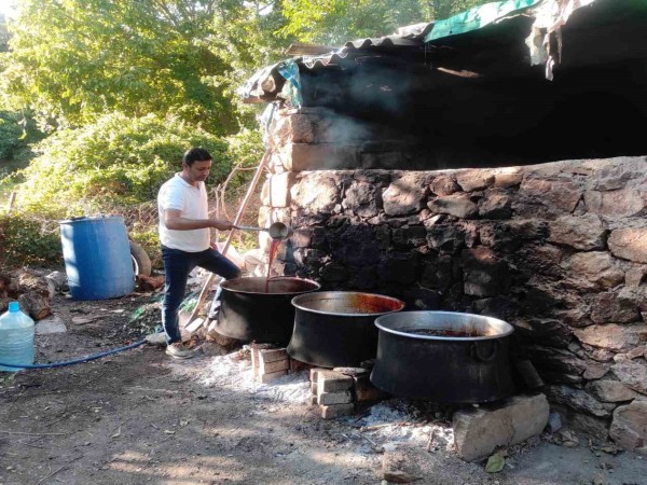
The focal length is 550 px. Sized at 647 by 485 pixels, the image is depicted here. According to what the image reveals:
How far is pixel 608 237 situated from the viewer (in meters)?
2.92

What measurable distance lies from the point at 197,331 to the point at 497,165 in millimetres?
3508

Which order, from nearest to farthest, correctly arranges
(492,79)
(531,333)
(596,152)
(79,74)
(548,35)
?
(548,35), (531,333), (492,79), (596,152), (79,74)

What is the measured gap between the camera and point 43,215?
8.66 m

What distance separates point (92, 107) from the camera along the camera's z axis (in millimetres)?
14934

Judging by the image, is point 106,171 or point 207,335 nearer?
point 207,335

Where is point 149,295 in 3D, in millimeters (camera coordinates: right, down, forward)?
(-2161, 663, 6887)

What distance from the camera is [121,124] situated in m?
12.4

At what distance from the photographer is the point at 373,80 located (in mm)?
4917

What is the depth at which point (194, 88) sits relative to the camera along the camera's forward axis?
16.2m

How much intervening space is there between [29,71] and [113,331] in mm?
11986

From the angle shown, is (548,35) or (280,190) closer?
(548,35)

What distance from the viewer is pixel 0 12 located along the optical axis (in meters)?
36.7

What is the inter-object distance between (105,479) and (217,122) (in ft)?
50.2

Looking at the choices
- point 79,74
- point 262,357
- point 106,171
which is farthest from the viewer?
point 79,74

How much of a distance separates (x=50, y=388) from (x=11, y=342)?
646mm

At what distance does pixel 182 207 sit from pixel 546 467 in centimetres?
301

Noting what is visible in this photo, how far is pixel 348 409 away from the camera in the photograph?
338 cm

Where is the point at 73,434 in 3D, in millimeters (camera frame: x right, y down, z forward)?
(-1499, 1156, 3333)

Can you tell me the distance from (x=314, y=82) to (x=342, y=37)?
8195 millimetres

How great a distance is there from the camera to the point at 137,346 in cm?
499

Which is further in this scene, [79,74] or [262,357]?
[79,74]

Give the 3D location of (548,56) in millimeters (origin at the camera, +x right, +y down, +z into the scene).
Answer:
(1178, -975, 2904)
